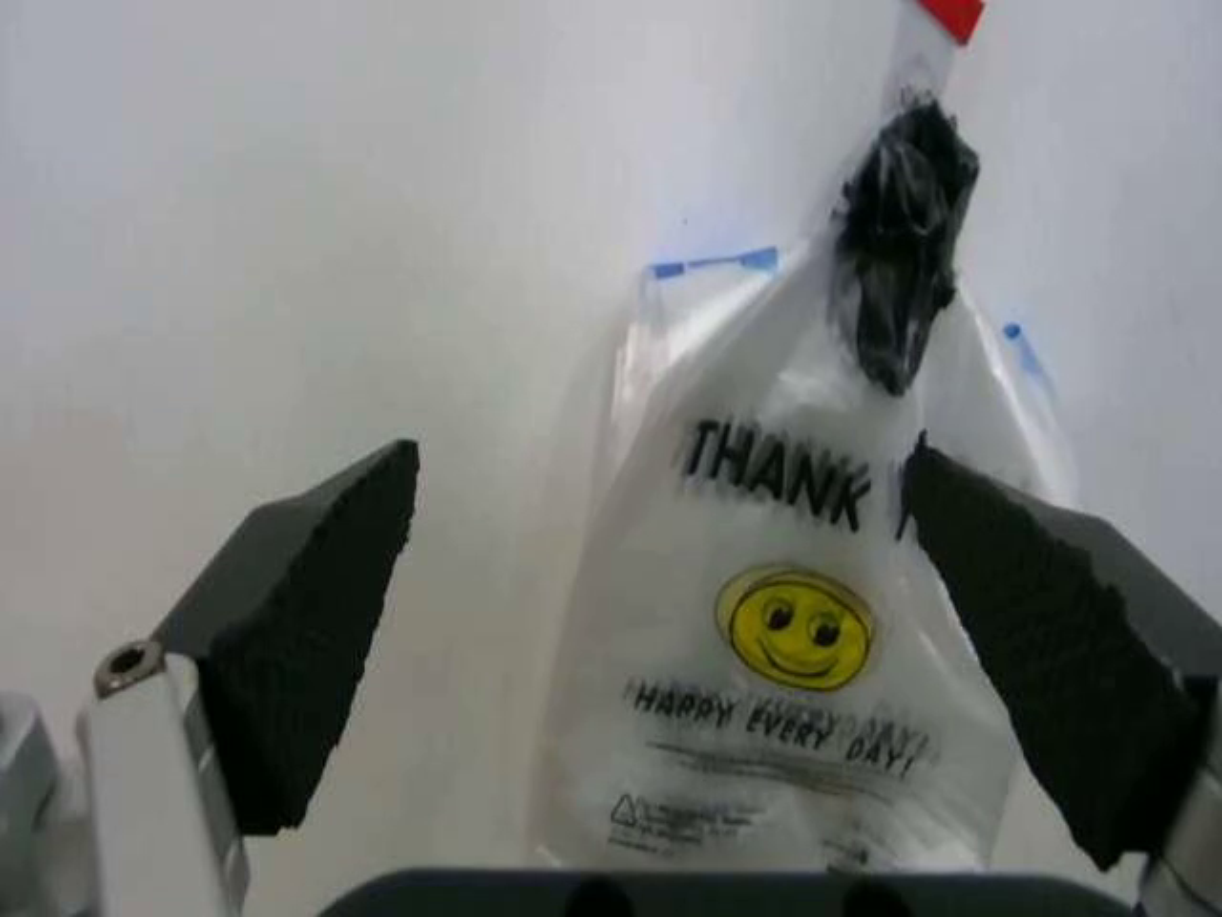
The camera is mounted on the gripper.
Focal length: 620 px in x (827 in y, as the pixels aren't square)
How far away does the small black scrap located at (909, 191) sit from the point where this was shot in inches?
~14.2 in
How broad is the small black scrap located at (909, 191) in inches?
~2.8 in
Please tell me the depth of the bag as seen from the camera. I need it in inches.
~17.6 in
